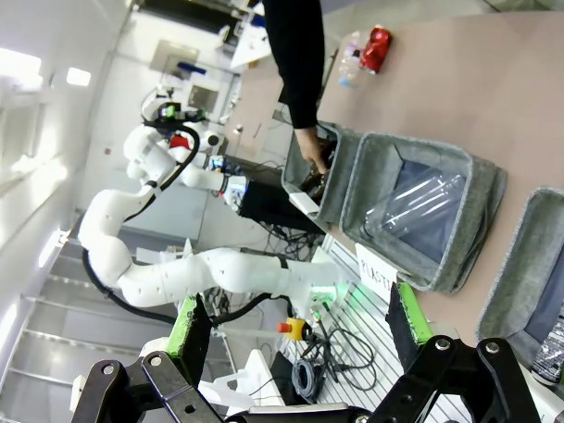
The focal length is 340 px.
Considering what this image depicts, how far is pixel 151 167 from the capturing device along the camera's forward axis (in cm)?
102.8

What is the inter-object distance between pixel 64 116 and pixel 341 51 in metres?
3.53

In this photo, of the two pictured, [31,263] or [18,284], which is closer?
[18,284]

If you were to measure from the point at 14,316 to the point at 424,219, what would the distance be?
3.56m

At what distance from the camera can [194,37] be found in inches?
197.73

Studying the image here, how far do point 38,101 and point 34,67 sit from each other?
40.0cm

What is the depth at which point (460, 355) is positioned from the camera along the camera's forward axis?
0.09 metres

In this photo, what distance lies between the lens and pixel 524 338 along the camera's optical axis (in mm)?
356

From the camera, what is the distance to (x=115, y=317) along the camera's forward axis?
3.12 meters

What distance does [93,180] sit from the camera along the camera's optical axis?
4.99 m

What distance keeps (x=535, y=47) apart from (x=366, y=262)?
0.51m

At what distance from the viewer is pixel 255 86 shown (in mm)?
2247

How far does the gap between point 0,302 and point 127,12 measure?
14.894ft

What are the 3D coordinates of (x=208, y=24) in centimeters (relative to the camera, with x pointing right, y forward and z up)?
(-124.0, 503.0, 316.1)

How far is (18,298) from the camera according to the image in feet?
8.54

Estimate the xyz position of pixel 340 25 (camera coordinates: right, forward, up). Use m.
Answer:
(0.591, 3.079, 1.913)

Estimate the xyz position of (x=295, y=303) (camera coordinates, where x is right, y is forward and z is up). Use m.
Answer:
(0.042, 1.011, -0.281)

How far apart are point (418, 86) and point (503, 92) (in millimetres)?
231

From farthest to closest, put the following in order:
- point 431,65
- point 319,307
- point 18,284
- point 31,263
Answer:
point 31,263 → point 18,284 → point 319,307 → point 431,65

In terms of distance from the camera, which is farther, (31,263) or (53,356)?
(31,263)

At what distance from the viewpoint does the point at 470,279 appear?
0.48 meters

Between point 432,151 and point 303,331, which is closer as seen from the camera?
point 432,151

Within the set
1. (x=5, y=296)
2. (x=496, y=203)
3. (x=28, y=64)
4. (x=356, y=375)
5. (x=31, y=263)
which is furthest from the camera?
(x=31, y=263)
